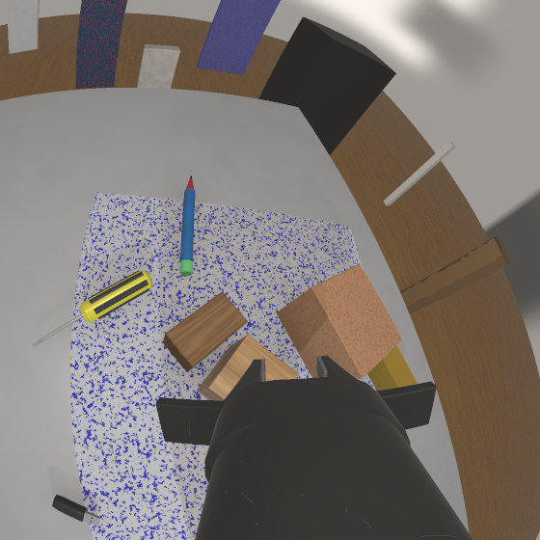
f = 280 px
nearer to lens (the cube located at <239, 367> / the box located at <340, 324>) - the cube
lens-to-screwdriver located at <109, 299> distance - 19.3 centimetres
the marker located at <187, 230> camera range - 25.6 centimetres
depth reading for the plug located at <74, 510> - 11.1 centimetres
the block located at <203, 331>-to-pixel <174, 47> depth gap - 91.2 centimetres
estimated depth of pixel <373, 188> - 222.0 centimetres
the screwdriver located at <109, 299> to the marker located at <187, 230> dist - 9.9 centimetres
